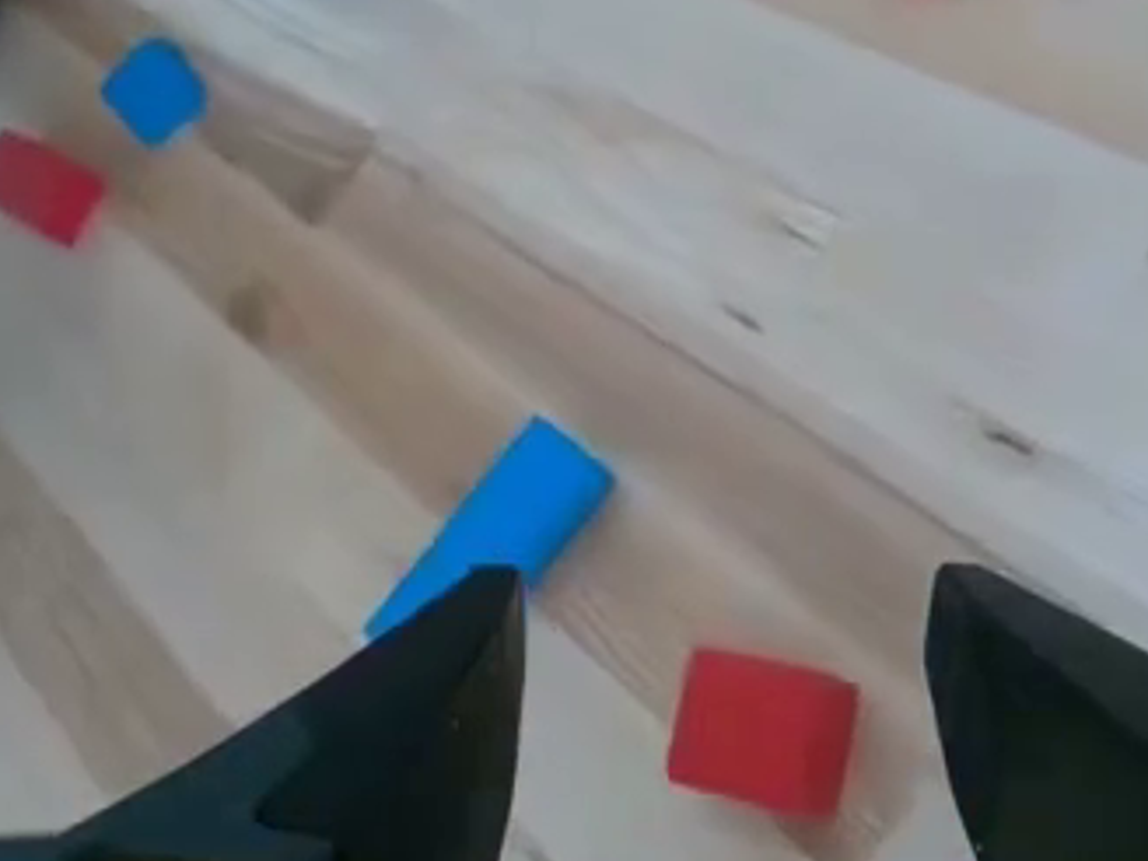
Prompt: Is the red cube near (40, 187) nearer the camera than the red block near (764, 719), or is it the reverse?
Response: The red block

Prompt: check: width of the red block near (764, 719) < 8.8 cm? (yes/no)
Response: Yes

